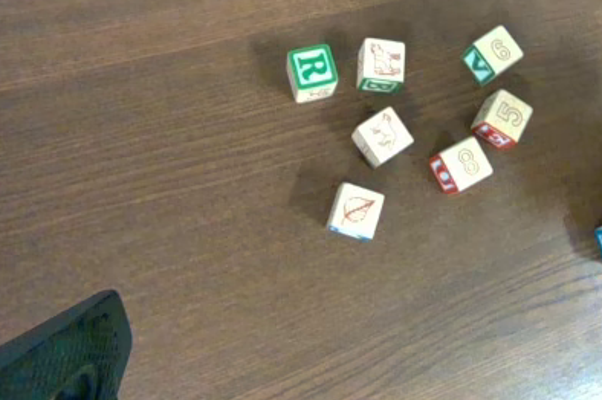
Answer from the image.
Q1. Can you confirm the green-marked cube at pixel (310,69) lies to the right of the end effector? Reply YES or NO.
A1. NO

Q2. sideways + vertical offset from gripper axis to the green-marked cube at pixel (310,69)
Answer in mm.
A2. 45 millimetres left, 37 millimetres down

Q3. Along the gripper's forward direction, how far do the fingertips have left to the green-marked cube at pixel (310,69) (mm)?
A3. 264 millimetres

